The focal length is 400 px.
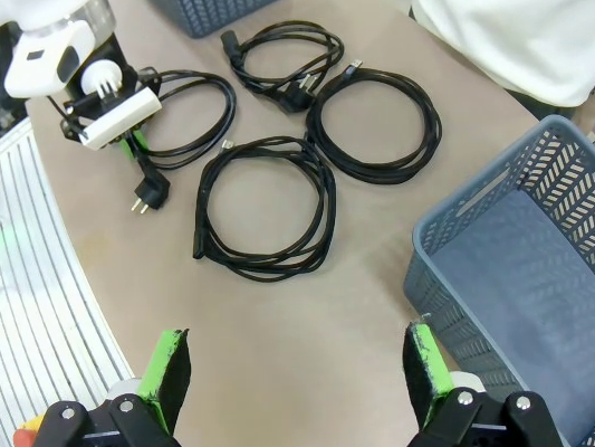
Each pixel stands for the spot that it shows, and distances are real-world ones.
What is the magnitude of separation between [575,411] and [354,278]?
0.294m

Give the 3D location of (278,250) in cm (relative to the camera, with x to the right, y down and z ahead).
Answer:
(-2.0, 2.9, 43.4)

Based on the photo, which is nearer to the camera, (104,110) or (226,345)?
(104,110)

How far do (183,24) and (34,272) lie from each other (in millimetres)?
492

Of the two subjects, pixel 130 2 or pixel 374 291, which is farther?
pixel 130 2

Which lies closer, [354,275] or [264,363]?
[264,363]

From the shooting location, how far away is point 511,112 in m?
0.487

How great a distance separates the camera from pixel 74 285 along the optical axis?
58.5 centimetres

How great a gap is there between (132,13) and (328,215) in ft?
1.848

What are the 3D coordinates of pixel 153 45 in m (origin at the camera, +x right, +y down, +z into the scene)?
(-0.238, -0.296, 0.598)

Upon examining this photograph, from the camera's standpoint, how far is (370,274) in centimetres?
41.5

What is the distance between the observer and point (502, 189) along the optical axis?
1.313 ft

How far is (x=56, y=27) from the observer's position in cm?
27.4

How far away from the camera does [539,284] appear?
0.389m

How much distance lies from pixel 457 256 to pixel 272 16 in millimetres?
466

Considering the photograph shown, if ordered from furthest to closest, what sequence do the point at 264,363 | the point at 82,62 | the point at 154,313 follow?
the point at 154,313
the point at 264,363
the point at 82,62

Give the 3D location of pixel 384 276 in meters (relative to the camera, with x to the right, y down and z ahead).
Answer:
(0.091, 0.055, 0.413)

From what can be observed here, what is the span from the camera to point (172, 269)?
17.16 inches

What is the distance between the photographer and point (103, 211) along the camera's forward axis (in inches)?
18.70

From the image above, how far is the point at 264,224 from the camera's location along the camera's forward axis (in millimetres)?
449

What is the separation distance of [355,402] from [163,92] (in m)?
0.480

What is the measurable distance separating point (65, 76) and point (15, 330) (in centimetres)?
50.8

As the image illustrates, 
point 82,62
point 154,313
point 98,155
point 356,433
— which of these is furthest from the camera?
point 98,155
